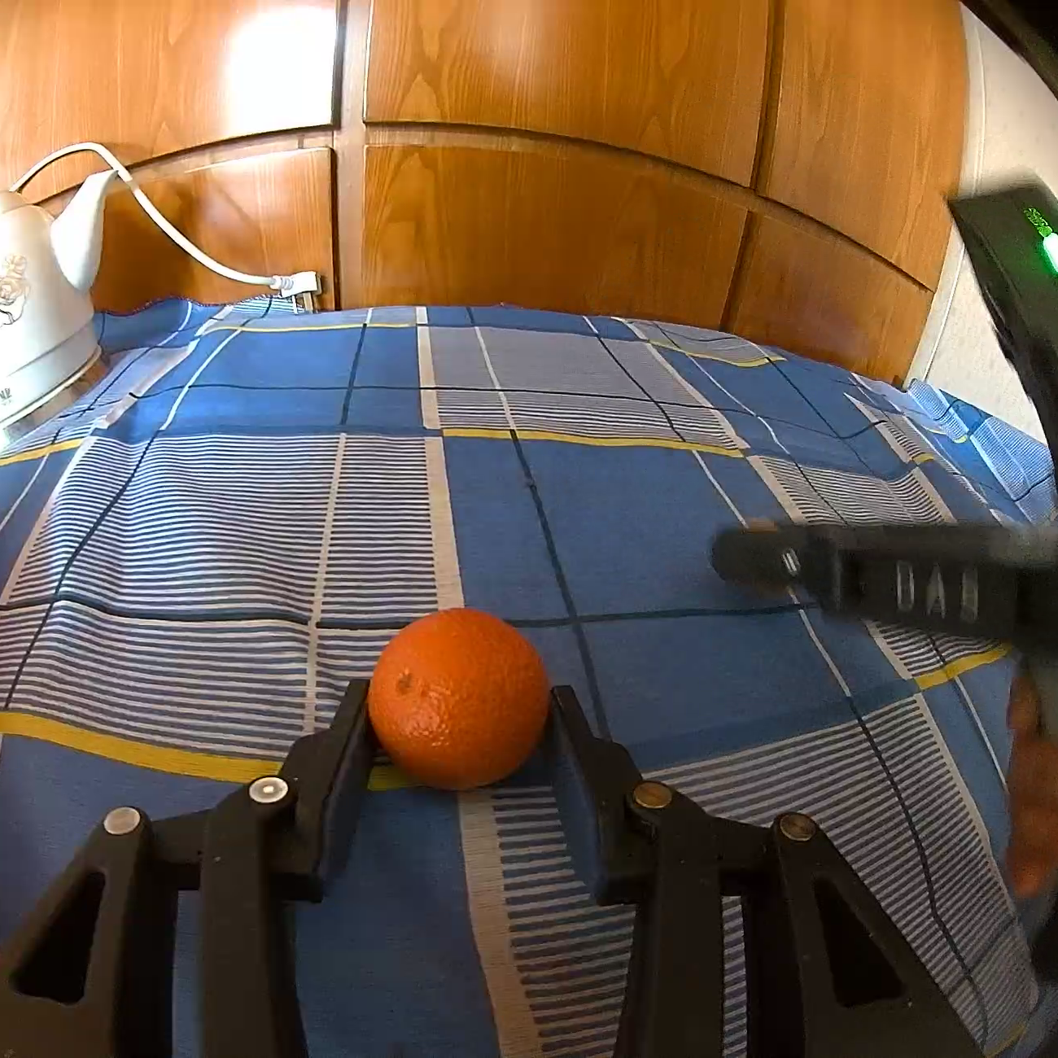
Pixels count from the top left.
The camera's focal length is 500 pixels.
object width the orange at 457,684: 3.7 cm
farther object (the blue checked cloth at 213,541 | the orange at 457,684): The blue checked cloth
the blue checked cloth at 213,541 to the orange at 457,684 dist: 11.1 cm
